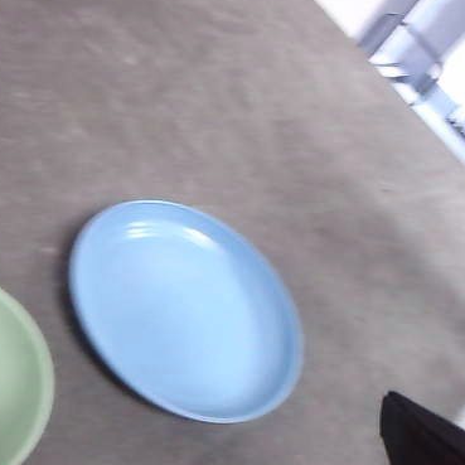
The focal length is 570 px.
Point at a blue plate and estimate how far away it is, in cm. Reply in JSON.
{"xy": [183, 308], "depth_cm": 46.9}
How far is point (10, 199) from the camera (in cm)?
45.4
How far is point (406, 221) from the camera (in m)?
0.748
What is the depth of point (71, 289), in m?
0.433
